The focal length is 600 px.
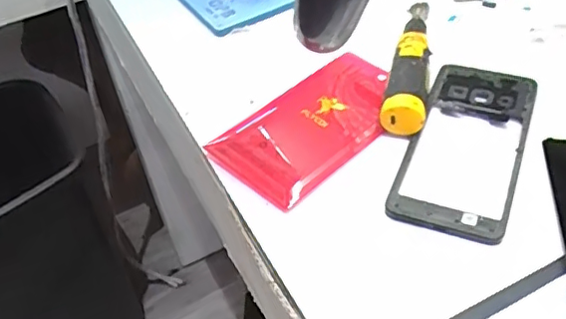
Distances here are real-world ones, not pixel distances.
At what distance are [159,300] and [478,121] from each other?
97.7cm

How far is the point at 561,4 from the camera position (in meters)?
0.539

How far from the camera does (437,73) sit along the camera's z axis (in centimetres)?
47.8

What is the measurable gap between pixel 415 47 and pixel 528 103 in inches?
3.75

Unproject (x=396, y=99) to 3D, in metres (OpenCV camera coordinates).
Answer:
(0.081, -0.043, 0.427)

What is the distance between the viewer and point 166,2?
62.3cm

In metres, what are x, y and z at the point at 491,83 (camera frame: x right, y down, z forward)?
(0.163, -0.059, 0.466)

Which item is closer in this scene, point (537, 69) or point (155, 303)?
point (537, 69)

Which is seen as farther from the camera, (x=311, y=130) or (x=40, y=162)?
(x=40, y=162)

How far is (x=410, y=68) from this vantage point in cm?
45.0

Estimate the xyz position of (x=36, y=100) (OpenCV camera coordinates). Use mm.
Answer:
(-400, -96, 971)

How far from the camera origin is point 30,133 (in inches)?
41.90

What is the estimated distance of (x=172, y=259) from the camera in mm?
1398

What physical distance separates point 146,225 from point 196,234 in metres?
0.189

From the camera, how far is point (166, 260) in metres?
1.394

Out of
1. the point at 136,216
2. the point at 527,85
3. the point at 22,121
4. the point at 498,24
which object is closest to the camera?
the point at 527,85

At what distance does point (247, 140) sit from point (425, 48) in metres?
0.163

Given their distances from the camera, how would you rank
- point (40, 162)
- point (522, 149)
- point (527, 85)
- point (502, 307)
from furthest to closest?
1. point (40, 162)
2. point (527, 85)
3. point (522, 149)
4. point (502, 307)

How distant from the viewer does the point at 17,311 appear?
1042 millimetres

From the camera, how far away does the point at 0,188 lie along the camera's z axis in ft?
3.934

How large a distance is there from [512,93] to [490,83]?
2.0cm

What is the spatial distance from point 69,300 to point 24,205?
454mm

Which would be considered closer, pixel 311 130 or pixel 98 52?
pixel 311 130
